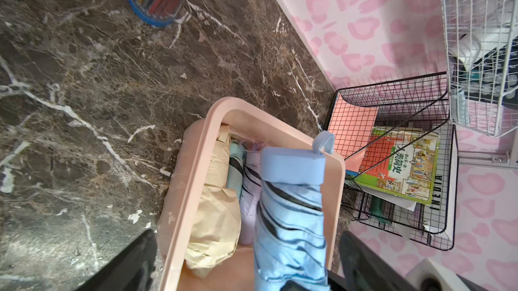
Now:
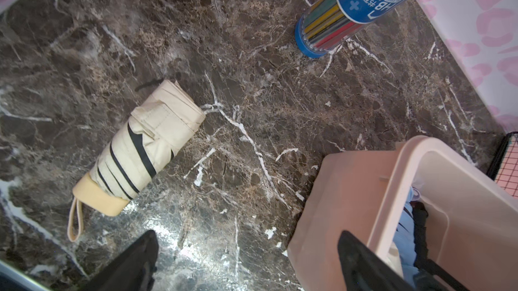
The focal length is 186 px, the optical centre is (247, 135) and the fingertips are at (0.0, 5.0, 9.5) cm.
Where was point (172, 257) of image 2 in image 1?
out of view
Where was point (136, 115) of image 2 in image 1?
out of view
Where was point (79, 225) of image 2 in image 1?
out of view
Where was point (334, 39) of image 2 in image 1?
[164, 3]
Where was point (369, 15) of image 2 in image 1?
out of view
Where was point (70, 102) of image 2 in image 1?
out of view
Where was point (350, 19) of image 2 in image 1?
out of view
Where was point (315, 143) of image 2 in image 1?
[174, 117]
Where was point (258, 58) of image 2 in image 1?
[77, 24]
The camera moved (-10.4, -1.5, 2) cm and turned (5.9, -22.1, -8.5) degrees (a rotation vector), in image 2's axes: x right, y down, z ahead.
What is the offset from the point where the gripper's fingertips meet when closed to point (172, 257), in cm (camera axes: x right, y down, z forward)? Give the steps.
Same point in image 1: out of view, so can't triangulate
Estimated depth ≈ 24.7 cm
Right of the camera ≈ -9.9 cm
Down from the camera ≈ 15.3 cm
From the fingertips = (right, down, depth) − fingertips = (-9.9, 15.3, 24.7) − (0.0, 5.0, 9.5) = (-9.9, 10.3, 15.2) cm
Between the fingers? no
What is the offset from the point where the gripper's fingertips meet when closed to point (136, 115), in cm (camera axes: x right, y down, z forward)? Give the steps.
Same point in image 1: out of view, so can't triangulate
Estimated depth ≈ 19.8 cm
Right of the camera = (x − centre x) × depth ÷ focal length = (136 − 247) × 19.8 ÷ 186 = -11.8 cm
Down from the camera = (y − centre y) × depth ÷ focal length = (115 − 135) × 19.8 ÷ 186 = -2.1 cm
From the fingertips = (right, down, depth) − fingertips = (-11.8, -2.1, 19.8) − (0.0, 5.0, 9.5) = (-11.8, -7.1, 10.3) cm
Between the fingers? no
